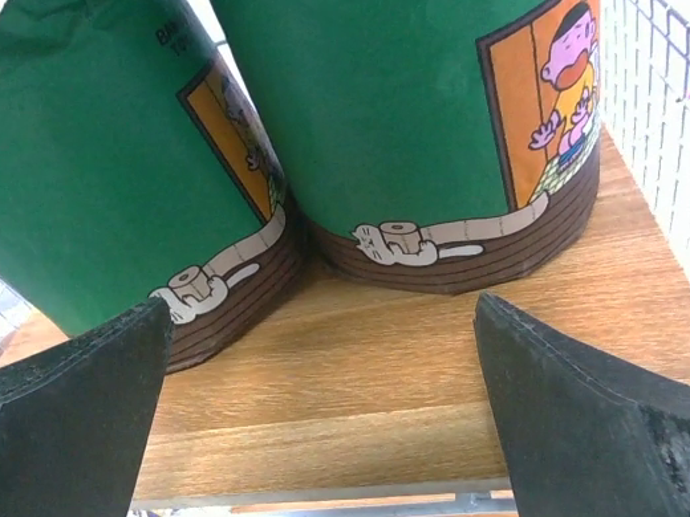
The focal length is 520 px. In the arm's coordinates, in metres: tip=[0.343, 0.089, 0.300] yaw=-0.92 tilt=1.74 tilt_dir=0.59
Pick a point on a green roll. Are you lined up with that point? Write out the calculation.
Green roll: at (94, 158)
Where the gripper would land if it went straight down: (357, 373)
Error right in the picture ≈ -0.053 m
Error up in the picture ≈ 0.034 m
Picture right, in the arm's axes = (cos(yaw), sin(yaw)) = (cos(-0.92), sin(-0.92)) = (0.606, -0.796)
Picture up, in the arm's axes = (-sin(yaw), cos(yaw)) = (0.796, 0.606)
Move = error right * picture right + error up * picture up = -0.053 * (0.606, -0.796) + 0.034 * (0.796, 0.606) = (-0.005, 0.063) m
Goal = tip + move = (0.343, 0.089) + (-0.005, 0.063) = (0.338, 0.152) m
Distance to move = sqrt((-0.005)^2 + 0.063^2) = 0.063 m
Lined up (within 0.02 m)? 0.063 >= 0.02, so no
